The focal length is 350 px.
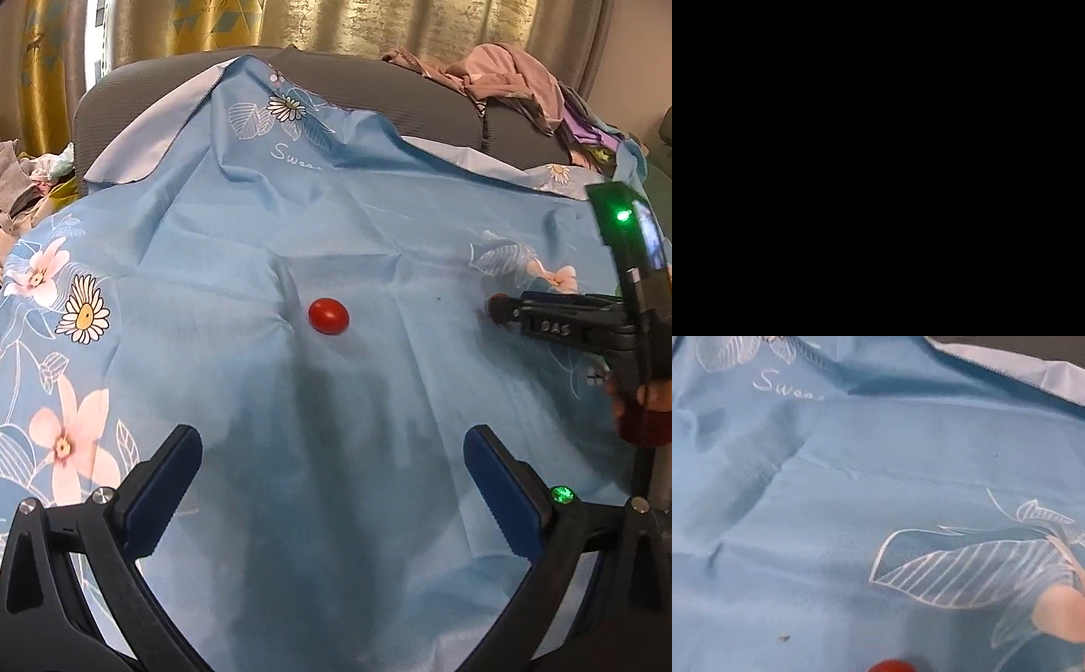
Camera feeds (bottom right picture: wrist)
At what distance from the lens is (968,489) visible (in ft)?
0.803

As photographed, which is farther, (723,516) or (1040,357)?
(1040,357)

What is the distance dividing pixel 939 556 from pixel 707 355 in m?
0.382

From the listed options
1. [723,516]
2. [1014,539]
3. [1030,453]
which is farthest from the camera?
[1030,453]

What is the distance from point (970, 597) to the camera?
158mm

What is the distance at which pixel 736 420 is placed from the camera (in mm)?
333

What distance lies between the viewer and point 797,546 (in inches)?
6.79

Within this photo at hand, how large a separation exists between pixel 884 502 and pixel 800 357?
26.4cm

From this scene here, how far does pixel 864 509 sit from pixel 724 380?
28.9 cm

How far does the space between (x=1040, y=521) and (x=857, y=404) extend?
0.230m

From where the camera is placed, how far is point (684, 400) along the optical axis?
1.157ft

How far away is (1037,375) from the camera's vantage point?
0.357m

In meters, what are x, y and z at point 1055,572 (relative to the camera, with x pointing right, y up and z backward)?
(0.084, -0.028, -0.150)

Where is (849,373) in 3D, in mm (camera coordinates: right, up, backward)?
(-31, 150, -379)

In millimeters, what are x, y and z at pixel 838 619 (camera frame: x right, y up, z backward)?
(-20, -55, -163)

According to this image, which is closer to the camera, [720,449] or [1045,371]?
[720,449]

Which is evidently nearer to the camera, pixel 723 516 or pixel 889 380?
pixel 723 516

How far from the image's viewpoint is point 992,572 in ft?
0.521

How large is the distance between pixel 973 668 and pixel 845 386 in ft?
1.117

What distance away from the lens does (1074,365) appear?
36.9 cm

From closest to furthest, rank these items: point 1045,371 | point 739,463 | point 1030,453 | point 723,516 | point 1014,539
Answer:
1. point 1014,539
2. point 723,516
3. point 739,463
4. point 1030,453
5. point 1045,371

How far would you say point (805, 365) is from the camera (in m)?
0.395

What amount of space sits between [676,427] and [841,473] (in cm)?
22.2
